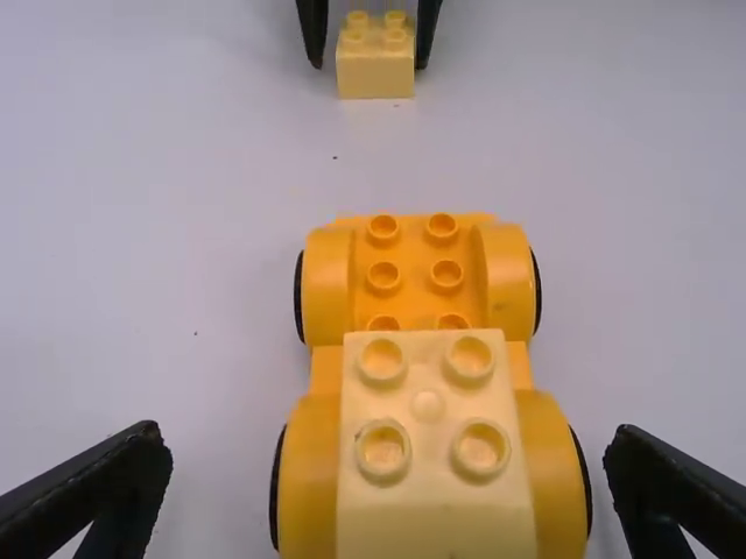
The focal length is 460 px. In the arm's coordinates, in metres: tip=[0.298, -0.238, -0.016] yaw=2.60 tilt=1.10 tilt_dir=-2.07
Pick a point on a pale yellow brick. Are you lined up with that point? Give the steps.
Pale yellow brick: pixel (433, 500)
Spot straight below the gripper: (385, 448)
Error right in the image ≈ 0.008 m
Error up in the image ≈ -0.014 m
Image right, in the arm's axes = (cos(yaw), sin(yaw)) = (cos(2.60), sin(2.60)) = (-0.857, 0.516)
Image up, in the arm's axes = (-sin(yaw), cos(yaw)) = (-0.516, -0.857)
Move = error right * image right + error up * image up = 0.008 * (-0.857, 0.516) + (-0.014) * (-0.516, -0.857) = (0.000, 0.016) m
Goal = tip + move = (0.298, -0.238) + (0.000, 0.016) = (0.298, -0.222) m
Distance to move = sqrt(0.000^2 + 0.016^2) = 0.016 m
Lined up (within 0.02 m)? 0.016 < 0.02, so yes
